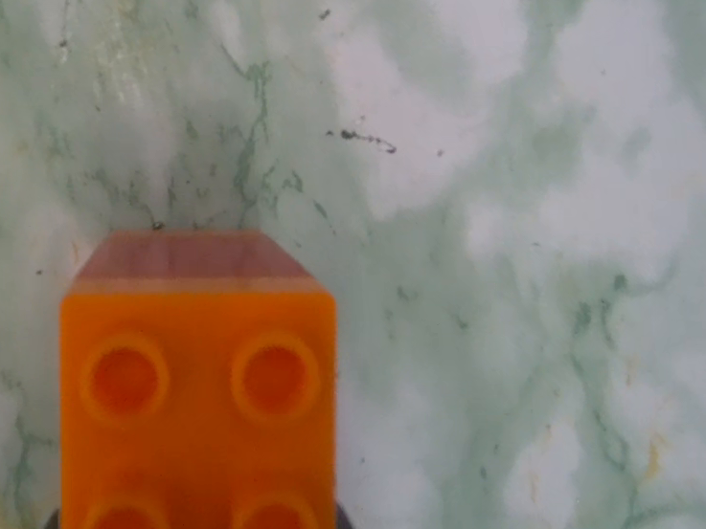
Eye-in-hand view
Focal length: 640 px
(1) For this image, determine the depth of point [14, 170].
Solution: 0.114 m
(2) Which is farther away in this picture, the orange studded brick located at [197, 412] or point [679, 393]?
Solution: point [679, 393]
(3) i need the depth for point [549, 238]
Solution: 0.155 m
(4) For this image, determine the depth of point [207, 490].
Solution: 0.072 m
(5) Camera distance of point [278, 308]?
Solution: 0.073 m
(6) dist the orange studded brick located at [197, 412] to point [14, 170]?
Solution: 0.072 m
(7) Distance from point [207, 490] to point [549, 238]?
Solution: 0.104 m
